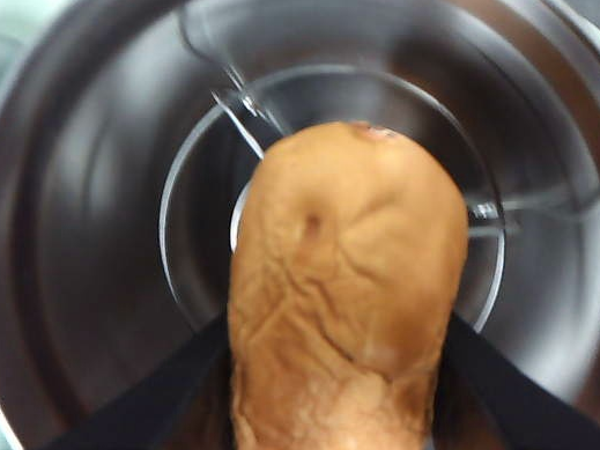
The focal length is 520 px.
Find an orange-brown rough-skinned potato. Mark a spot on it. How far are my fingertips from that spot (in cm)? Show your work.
Where the fingertips would meet: at (333, 315), depth ≈ 12.3 cm
Orange-brown rough-skinned potato: at (343, 297), depth ≈ 9.0 cm
Ahead = object depth − fingertip depth = 9.0 − 12.3 = -3.3 cm
Right of the fingertips ≈ 0.1 cm
Down from the fingertips ≈ -1.1 cm
Total distance = √(ahead² + right² + down²) = √((-3.3)² + 0.1² + (-1.1)²) = 3.5 cm
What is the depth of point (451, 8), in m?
0.12
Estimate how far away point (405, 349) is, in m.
0.09
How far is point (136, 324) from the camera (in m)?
0.16
